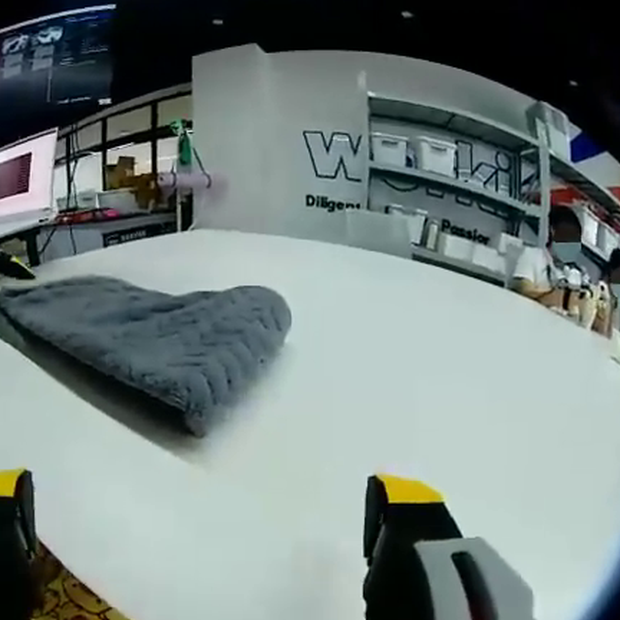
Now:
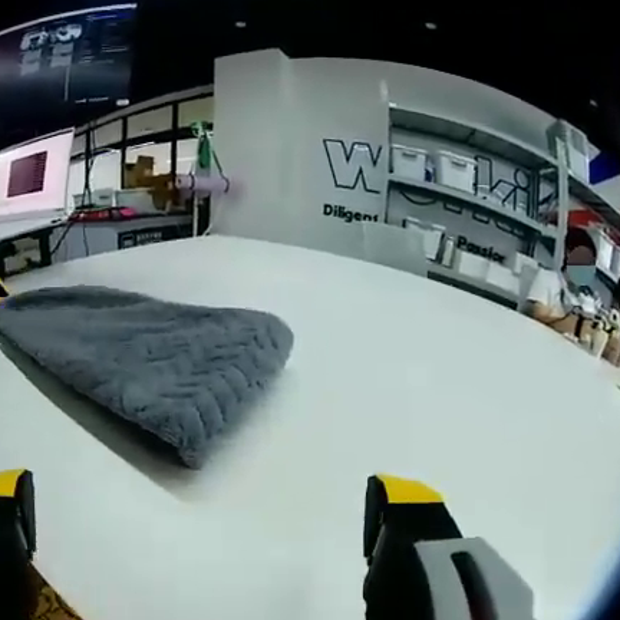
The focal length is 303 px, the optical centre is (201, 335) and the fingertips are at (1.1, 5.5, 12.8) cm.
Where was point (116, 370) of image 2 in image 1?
[122, 344]
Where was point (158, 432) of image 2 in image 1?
[165, 397]
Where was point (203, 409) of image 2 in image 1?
[210, 377]
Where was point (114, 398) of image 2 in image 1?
[120, 366]
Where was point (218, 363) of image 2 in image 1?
[226, 337]
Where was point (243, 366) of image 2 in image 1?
[248, 341]
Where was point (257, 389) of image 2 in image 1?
[260, 365]
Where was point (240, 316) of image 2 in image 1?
[248, 293]
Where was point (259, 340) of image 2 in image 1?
[263, 319]
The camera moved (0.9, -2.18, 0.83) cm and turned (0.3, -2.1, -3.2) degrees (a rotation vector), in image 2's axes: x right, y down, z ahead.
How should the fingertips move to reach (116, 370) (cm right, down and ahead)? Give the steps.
In image 1: (122, 344)
Lens distortion: small
Corrected for the turn = (122, 344) rotated by (-0.3, 2.1, 3.2) degrees = (133, 341)
Shift in y = 341 - 370 = -29 px
Pixels from centre = 341 - 335 = 6 px
Depth = (focal length · move down - pixels from centre · move ahead) / shift = (303 · (-2.18) - 6 · 0.83) / (-29) = (-660.54 - 4.98) / (-29) = -665.52 / (-29) = 22.9 cm
Right of the camera ≈ -6.6 cm
Down from the camera ≈ 2.8 cm
Offset = (right, down, depth) - fingertips = (-6.6, 2.8, 22.9) - (1.1, 5.5, 12.8) = (-7.7, -2.7, 10.1) cm
If I closed now, would that point be between the fingertips? no
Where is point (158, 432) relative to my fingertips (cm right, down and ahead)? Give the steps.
In image 1: (165, 397)
Lens distortion: too large to triangulate
Depth by eye ≈ 18.0 cm
Right of the camera ≈ -2.7 cm
Down from the camera ≈ 6.1 cm
Offset = (right, down, depth) - fingertips = (-2.7, 6.1, 18.0) - (1.1, 5.5, 12.8) = (-3.8, 0.6, 5.2) cm
If I closed now, would that point be between the fingertips? no
